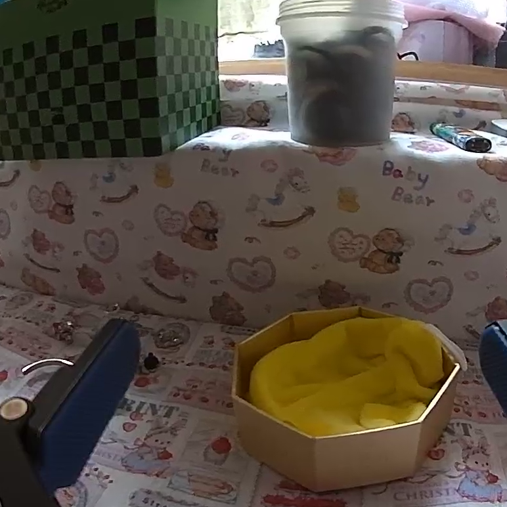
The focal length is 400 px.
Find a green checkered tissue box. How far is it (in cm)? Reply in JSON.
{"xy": [104, 63], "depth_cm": 23.2}
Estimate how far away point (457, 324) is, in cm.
29.3
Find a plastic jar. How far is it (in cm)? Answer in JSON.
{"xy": [341, 42], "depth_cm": 25.6}
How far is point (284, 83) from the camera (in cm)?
36.0
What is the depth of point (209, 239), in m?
0.289
